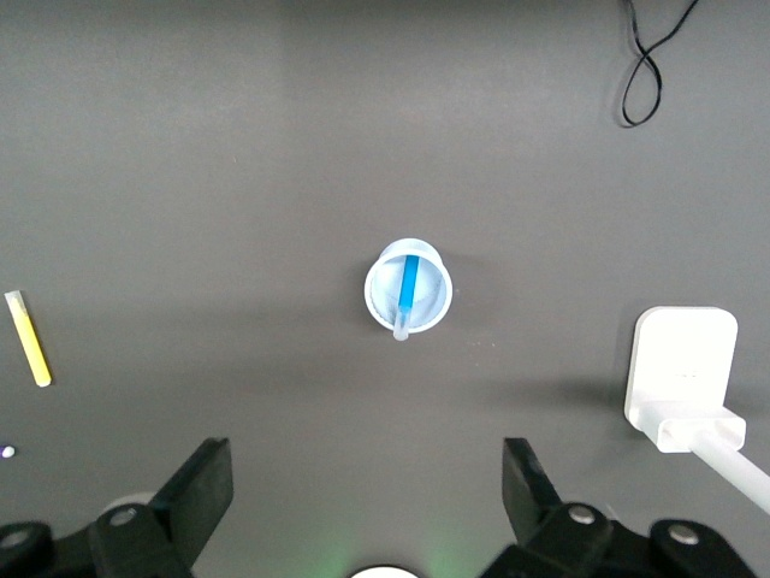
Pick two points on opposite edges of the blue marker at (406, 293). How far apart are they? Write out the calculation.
Actual size ≈ 9.5 cm
Endpoints: (399, 340), (412, 255)
Size in the image = √((412 - 399)² + (340 - 255)²) = 86 px
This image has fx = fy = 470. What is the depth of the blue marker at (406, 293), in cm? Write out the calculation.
Depth = focal length · actual size / size in the image = 470 · 9.5 / 86 = 51.9 cm
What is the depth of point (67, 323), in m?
0.608
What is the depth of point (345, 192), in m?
0.551
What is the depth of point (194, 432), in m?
0.644
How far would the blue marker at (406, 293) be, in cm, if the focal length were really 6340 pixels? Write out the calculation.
Depth = focal length · actual size / size in the image = 6340 · 9.5 / 86 = 700.3 cm
